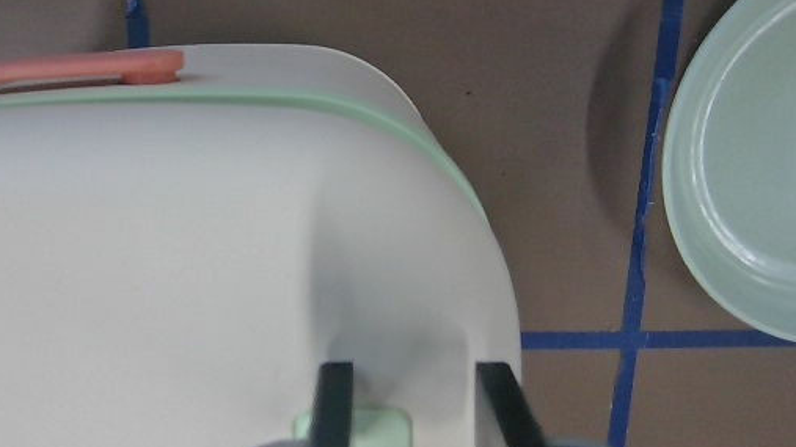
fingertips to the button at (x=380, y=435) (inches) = 0.5
